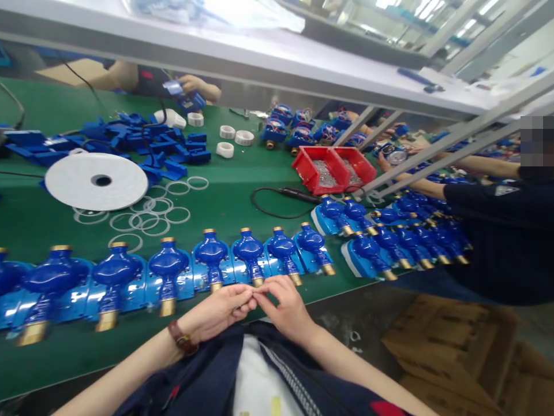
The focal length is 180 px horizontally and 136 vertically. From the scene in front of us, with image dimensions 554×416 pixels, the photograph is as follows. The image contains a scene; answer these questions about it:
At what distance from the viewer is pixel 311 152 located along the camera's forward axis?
82.8 centimetres

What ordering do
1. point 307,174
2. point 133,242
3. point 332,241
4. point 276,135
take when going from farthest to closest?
1. point 276,135
2. point 307,174
3. point 332,241
4. point 133,242

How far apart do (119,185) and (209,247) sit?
335 millimetres

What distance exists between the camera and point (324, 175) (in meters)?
0.798

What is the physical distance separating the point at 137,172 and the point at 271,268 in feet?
1.627

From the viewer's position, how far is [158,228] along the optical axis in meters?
0.488

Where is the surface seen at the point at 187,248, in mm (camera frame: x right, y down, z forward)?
(-250, 150, 494)

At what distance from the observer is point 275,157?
2.818 ft

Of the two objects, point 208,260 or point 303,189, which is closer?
point 208,260

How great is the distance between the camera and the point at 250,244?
43.4 cm

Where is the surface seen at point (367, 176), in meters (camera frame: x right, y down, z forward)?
(0.402, -0.188, 0.857)

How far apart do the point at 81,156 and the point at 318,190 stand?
0.723 meters

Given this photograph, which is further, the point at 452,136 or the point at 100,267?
the point at 452,136

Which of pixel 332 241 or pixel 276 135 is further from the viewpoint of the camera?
pixel 276 135

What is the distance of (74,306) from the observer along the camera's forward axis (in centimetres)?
30.7

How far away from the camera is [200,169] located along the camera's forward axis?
66.0cm

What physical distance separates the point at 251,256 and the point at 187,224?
0.783 feet

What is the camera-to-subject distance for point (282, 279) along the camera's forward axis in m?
0.314

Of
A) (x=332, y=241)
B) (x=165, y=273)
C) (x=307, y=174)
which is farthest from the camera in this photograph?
(x=307, y=174)

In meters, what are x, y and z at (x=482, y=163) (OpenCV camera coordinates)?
(0.891, -0.259, 0.864)

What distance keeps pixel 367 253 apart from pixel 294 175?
48.2cm

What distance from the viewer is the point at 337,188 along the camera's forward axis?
77.5 centimetres

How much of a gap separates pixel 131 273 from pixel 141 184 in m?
0.304
